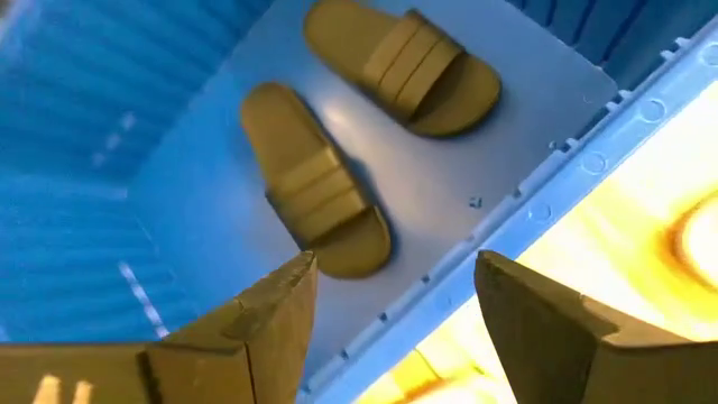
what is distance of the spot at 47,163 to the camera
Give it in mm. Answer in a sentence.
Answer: The z-distance from the camera to the spot at 47,163 is 415 mm.
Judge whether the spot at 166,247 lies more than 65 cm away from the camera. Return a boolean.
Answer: false
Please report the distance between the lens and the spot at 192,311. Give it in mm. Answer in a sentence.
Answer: The estimated depth of the spot at 192,311 from the camera is 452 mm.
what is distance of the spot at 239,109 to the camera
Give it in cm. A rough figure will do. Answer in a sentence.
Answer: The range from the camera to the spot at 239,109 is 46 cm.
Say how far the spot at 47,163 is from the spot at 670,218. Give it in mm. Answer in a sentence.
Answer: The Euclidean distance from the spot at 47,163 to the spot at 670,218 measures 647 mm.
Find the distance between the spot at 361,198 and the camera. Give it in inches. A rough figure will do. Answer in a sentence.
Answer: Looking through the camera, the spot at 361,198 is about 14 in away.
